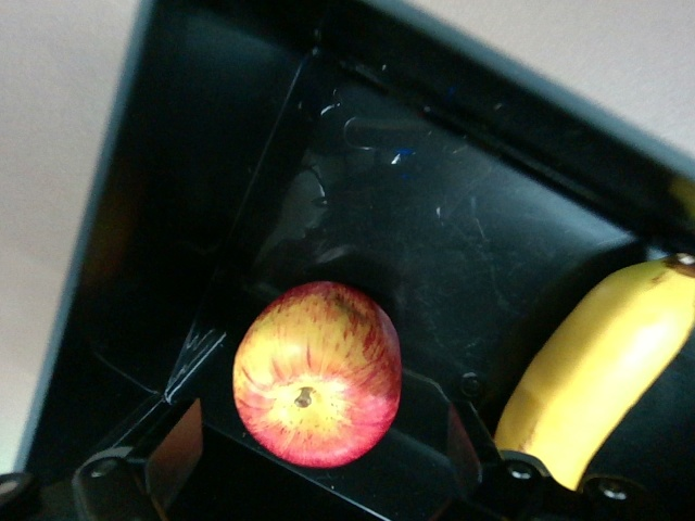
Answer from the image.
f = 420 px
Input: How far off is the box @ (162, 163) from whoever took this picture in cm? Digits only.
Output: 13.0
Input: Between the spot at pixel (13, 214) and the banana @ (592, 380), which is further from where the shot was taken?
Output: spot at pixel (13, 214)
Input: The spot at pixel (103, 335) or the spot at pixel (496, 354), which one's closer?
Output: spot at pixel (103, 335)
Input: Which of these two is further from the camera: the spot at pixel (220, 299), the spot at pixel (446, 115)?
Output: spot at pixel (220, 299)
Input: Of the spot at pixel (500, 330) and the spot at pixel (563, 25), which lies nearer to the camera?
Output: spot at pixel (563, 25)
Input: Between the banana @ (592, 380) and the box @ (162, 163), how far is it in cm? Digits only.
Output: 18.0
